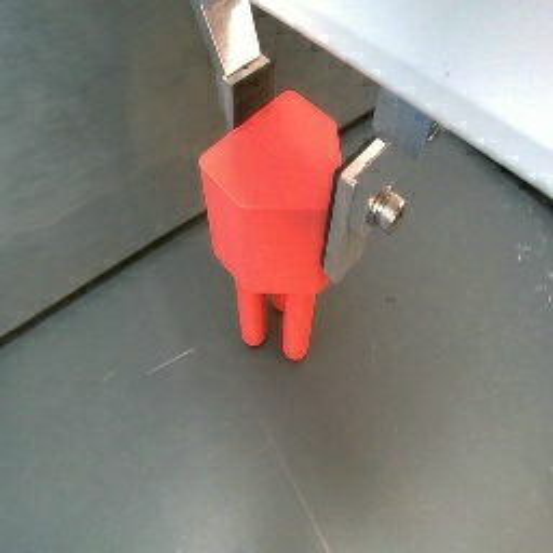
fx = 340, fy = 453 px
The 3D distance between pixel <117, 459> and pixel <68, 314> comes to 3 inches.
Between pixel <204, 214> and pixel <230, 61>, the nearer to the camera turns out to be pixel <230, 61>.
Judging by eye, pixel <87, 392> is 8 inches from the camera.
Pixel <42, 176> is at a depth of 8 inches.
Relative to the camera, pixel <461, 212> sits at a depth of 10 inches.
